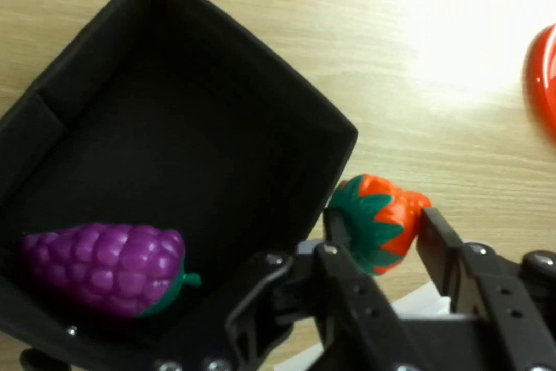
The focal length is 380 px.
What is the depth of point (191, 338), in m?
0.086
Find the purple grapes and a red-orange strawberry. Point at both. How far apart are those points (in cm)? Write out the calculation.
Purple grapes: pixel (107, 268), depth ≈ 17.5 cm
Red-orange strawberry: pixel (367, 221), depth ≈ 15.6 cm
Difference across the image ≈ 12.0 cm
Depth difference = 17.5 − 15.6 = 1.9 cm
Straight-line distance = √(difference across the image² + depth difference²) = √(12.0² + 1.9²) = 12.1 cm
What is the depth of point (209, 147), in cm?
24.0
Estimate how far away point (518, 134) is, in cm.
35.2
